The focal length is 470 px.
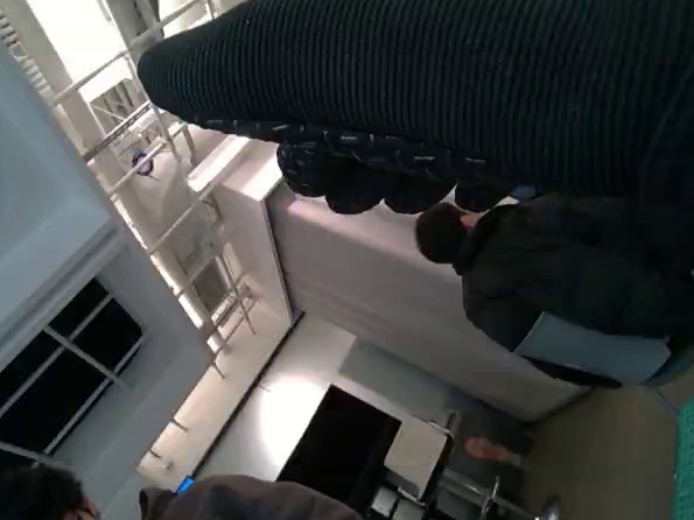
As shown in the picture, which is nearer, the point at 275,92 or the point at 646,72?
the point at 646,72

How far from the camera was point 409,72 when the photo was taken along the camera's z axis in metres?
0.06

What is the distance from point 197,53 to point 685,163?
0.07 m

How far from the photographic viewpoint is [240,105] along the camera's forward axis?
7.6cm

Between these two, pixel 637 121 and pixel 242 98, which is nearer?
pixel 637 121

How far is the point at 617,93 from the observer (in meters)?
0.05

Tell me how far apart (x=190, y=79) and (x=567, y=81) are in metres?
0.06

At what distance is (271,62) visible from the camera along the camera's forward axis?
71 mm

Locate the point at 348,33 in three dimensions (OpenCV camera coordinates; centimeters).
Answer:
(0.0, -3.1, 6.4)

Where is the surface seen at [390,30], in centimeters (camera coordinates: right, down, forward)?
(0.6, -3.1, 6.2)

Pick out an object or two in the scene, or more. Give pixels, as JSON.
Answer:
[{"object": "seated person", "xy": [542, 283]}]

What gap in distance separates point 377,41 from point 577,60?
0.03 meters

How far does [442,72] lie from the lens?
6.1cm

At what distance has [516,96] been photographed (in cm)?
5.8

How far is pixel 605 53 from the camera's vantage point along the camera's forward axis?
0.05 m

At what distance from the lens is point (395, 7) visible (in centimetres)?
6.3

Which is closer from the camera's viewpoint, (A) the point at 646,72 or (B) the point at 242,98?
(A) the point at 646,72
